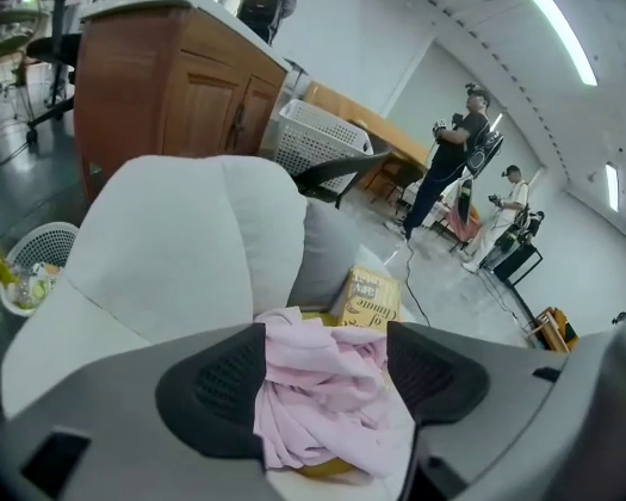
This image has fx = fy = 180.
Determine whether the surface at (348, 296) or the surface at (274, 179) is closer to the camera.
Pretty sure it's the surface at (274, 179).

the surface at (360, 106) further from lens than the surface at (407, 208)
No.

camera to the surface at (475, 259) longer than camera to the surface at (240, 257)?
Yes.

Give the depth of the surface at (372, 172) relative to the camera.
I'd estimate 2.38 m.

